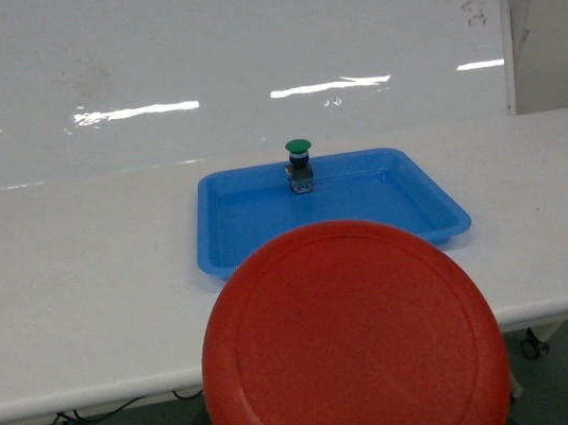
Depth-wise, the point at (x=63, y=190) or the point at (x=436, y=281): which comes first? the point at (x=436, y=281)
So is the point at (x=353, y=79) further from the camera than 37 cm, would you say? yep
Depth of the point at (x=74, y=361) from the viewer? 42.1 cm
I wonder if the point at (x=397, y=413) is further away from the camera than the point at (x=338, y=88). nope
